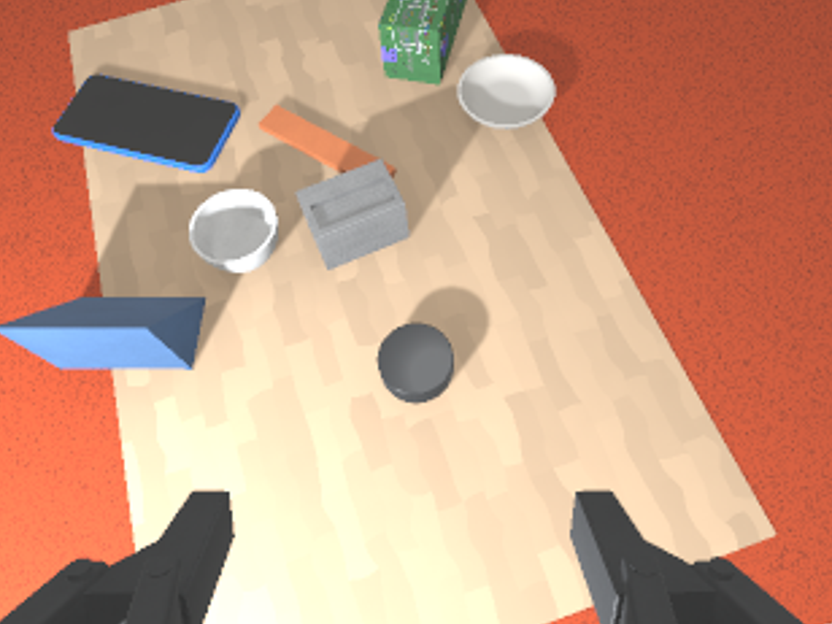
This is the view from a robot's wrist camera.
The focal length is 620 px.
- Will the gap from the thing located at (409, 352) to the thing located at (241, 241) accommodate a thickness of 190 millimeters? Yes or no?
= no
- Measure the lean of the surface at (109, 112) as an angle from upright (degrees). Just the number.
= 90
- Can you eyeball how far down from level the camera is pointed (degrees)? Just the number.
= 65
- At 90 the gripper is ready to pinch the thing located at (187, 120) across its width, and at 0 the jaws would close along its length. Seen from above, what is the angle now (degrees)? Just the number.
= 18
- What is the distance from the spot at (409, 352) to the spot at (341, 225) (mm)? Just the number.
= 102
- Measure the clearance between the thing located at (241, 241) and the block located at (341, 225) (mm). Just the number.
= 19
